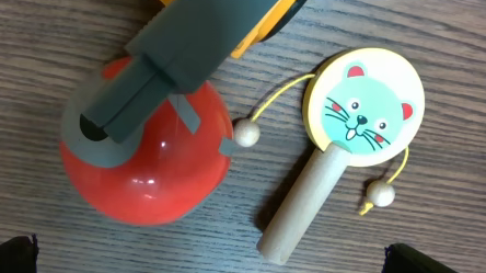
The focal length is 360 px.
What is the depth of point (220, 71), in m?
0.151
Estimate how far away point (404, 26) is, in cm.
14.8
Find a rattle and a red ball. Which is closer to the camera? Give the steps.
Rattle: at (365, 94), depth ≈ 14.6 cm
Red ball: at (146, 192), depth ≈ 10.3 cm
Comparison: 10.3 < 14.6
Answer: red ball
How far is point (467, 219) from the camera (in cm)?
17.4
